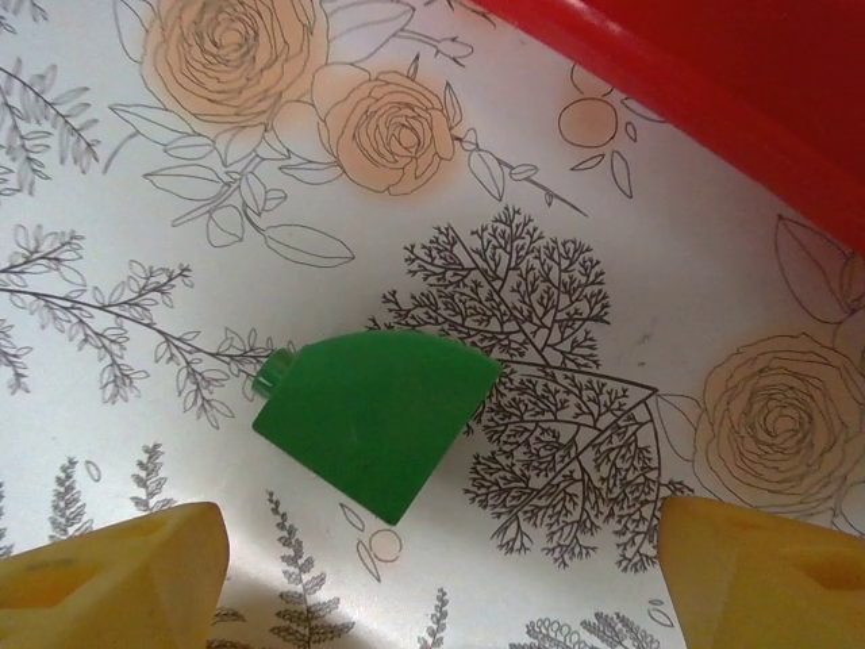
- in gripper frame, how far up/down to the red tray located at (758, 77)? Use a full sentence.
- For the arm to point straight at the red tray located at (758, 77), its up/down shift in the tool frame is 72 mm up.
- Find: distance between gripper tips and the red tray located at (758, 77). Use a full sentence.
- Measured from the fingertips, the red tray located at (758, 77) is 87 mm away.
